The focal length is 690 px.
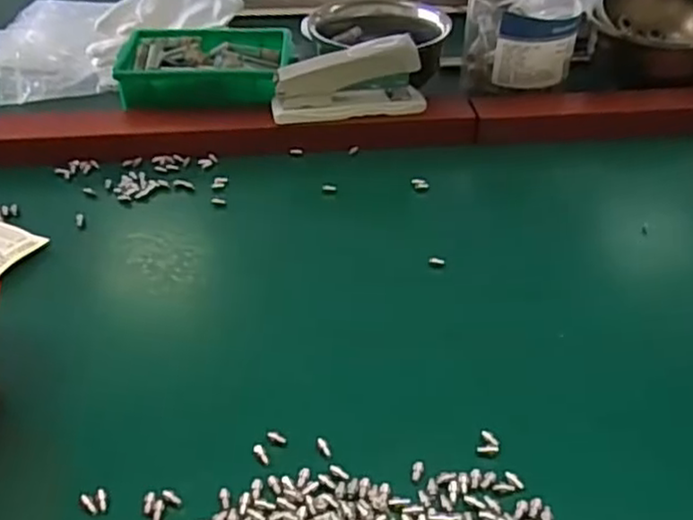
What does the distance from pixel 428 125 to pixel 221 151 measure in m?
0.17

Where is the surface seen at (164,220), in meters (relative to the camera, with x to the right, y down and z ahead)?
(-0.133, -0.029, 0.499)

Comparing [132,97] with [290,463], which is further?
[132,97]

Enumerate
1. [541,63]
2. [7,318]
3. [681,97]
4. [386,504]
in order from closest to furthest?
1. [386,504]
2. [7,318]
3. [541,63]
4. [681,97]

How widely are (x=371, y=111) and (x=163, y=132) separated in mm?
176

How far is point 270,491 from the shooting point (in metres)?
0.32

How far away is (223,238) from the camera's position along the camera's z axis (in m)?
0.49

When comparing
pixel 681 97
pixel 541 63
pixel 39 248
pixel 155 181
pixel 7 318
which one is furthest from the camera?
pixel 681 97

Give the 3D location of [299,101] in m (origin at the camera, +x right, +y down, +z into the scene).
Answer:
(-0.037, -0.127, 0.549)

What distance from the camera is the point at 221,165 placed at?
548 millimetres

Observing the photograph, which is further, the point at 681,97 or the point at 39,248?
the point at 681,97

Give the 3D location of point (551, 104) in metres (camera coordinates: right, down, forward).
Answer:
(0.201, -0.152, 0.672)

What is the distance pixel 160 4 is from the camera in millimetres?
714

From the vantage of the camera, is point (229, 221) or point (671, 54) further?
point (671, 54)

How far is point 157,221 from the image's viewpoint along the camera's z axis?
497 millimetres

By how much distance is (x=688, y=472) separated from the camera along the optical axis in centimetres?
46.6

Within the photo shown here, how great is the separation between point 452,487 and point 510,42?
1.329ft

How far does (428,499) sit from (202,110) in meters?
0.40

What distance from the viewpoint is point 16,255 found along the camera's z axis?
0.45 meters

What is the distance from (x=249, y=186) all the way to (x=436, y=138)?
0.561ft

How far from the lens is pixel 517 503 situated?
31.2 centimetres

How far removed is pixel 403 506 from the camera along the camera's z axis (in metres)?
0.31

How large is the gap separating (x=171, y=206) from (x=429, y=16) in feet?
0.99
